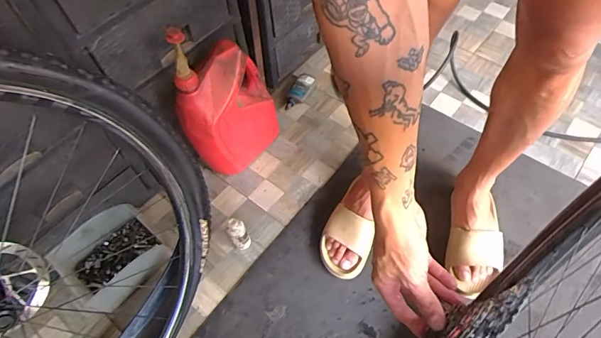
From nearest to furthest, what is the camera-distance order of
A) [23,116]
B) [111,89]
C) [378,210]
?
[378,210] < [111,89] < [23,116]

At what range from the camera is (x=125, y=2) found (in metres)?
0.688

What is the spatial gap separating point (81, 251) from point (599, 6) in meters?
0.985

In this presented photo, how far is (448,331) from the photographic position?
0.433 m

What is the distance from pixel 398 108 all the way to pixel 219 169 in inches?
28.47

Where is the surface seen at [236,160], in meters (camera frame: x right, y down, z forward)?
(-0.157, -0.020, 0.981)

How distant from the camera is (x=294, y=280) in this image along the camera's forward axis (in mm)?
868

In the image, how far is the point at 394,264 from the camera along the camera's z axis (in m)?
0.428

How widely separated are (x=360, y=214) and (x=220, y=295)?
354mm

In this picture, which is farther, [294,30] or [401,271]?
[294,30]

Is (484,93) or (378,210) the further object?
(484,93)

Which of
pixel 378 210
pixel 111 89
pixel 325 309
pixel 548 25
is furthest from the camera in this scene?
pixel 325 309

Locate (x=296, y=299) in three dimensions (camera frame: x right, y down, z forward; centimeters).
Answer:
(-0.8, 27.8, 84.6)

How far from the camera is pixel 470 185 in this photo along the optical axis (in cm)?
85.2

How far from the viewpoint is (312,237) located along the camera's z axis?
922 mm

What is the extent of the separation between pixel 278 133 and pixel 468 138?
516mm

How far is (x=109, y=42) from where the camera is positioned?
69.8 cm

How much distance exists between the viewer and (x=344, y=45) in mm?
309

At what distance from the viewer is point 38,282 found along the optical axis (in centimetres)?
62.6

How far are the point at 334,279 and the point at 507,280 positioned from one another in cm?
33.7

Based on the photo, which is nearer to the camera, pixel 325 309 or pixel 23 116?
pixel 23 116

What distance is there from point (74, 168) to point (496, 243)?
888 mm

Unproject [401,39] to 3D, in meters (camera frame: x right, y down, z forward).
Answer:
(0.079, -0.102, 0.311)
